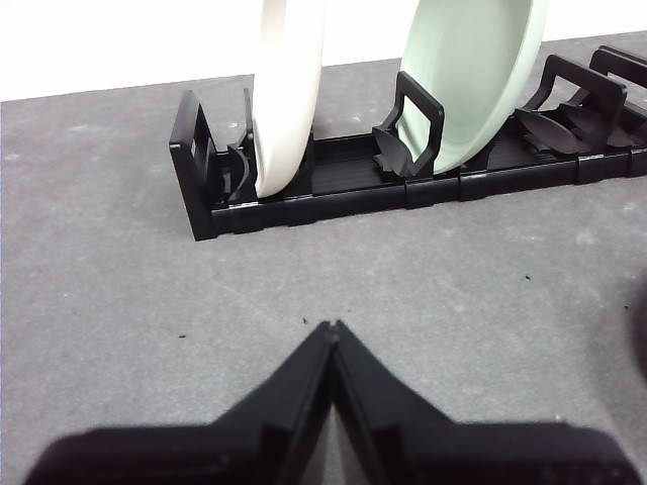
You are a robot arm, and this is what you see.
Can you tell how far point (585, 307) is from the camera? I need it in cm.
Answer: 27.3 cm
distance from camera to point (8, 234)? I need it in cm.
Answer: 37.3 cm
Can you tell how far point (399, 26) is from the camera? I need it in cm.
Answer: 70.2 cm
how far away is point (63, 87) from the camera in this shot
I need it in cm.
Answer: 67.6 cm
